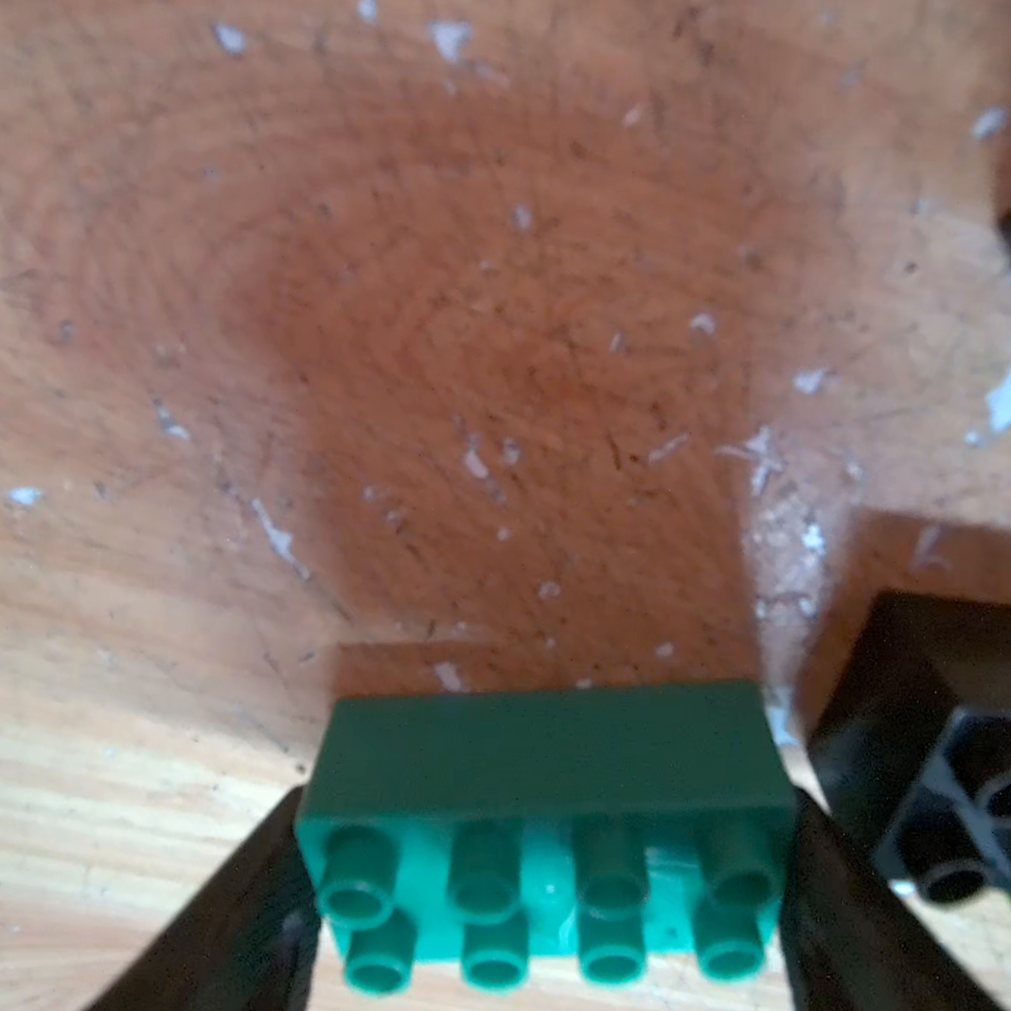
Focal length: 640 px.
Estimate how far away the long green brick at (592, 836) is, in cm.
8.2
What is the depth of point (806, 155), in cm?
6.5
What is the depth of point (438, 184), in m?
0.066
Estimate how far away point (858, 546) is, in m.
0.086
